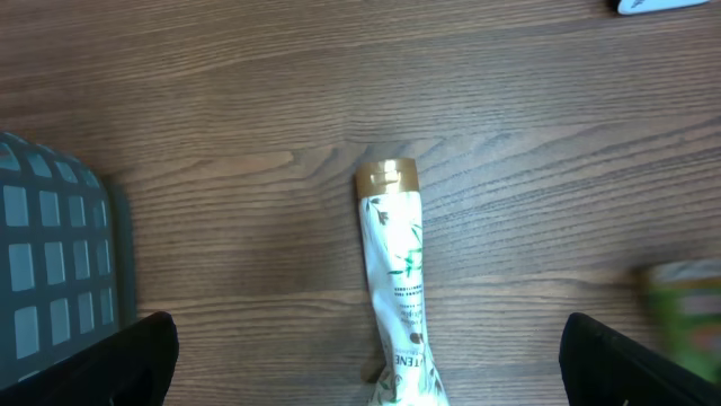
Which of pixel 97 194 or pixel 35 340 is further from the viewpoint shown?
pixel 97 194

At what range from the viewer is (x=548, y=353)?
0.09 meters

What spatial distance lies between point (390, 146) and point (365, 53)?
0.09 metres

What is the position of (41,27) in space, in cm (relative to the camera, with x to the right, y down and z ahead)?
(-30.9, -17.0, 34.9)

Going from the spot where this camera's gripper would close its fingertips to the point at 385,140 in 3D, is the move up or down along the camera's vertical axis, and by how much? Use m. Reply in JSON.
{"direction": "up", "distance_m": 0.089}

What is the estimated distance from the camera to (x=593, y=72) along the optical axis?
1.014 feet

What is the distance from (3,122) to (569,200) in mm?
520

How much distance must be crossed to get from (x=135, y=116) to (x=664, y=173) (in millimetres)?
464

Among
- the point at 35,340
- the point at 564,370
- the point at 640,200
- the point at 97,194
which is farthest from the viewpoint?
the point at 640,200

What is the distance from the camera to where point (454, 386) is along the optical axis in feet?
0.99

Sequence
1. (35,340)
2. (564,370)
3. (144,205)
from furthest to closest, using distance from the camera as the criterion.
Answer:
(144,205) → (35,340) → (564,370)

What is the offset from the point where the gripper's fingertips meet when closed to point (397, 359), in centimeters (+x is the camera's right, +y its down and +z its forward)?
(2.5, 7.5, 16.2)

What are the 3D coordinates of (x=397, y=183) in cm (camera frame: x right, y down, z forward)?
(2.5, -1.6, 27.0)

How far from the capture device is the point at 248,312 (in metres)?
0.32

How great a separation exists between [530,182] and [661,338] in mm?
163

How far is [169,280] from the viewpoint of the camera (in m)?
0.32

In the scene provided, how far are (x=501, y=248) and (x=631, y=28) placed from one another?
0.717 ft

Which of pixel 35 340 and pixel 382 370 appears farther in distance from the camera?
pixel 382 370

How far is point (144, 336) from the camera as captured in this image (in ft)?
0.27

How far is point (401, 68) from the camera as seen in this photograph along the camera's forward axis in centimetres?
32.1

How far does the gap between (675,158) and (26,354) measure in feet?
1.55

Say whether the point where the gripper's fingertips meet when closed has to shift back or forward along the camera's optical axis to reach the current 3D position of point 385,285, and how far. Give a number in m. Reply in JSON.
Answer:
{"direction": "forward", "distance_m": 0.174}

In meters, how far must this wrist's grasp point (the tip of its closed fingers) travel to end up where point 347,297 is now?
0.22

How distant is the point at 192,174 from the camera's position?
0.33m

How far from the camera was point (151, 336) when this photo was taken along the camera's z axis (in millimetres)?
84

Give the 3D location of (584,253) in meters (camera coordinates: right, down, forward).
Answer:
(0.183, 0.040, 0.300)
